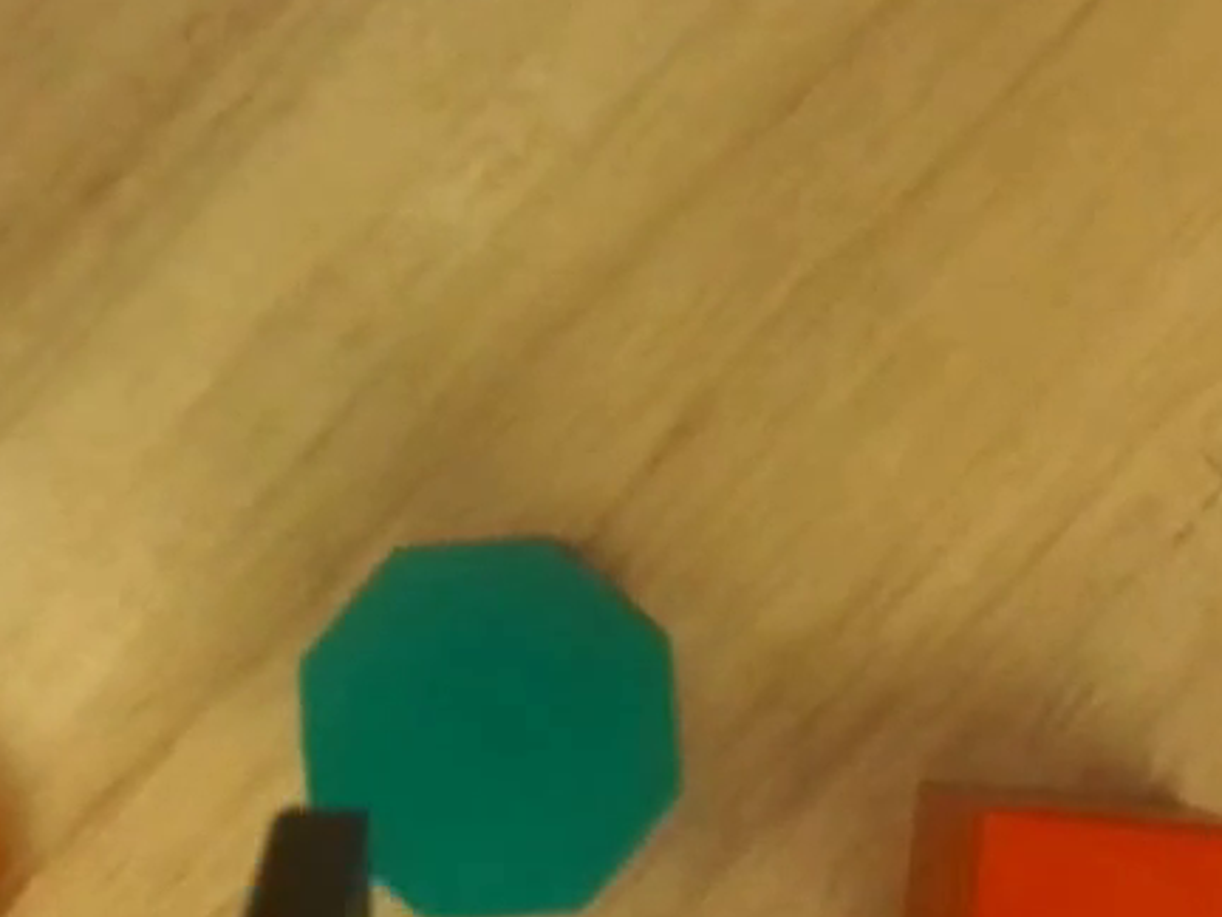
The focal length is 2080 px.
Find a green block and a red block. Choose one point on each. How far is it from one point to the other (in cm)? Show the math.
Green block: pixel (493, 669), depth: about 19.9 cm
Red block: pixel (1098, 915), depth: about 20.8 cm
Difference across the image: about 6.5 cm
Depth difference = 20.8 - 19.9 = 0.9 cm
Straight-line distance = sqrt(difference across the image^2 + depth difference^2) = sqrt(6.5^2 + 0.9^2) = 6.6 cm
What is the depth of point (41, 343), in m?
0.238
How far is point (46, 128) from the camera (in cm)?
23.7
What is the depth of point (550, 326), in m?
0.239
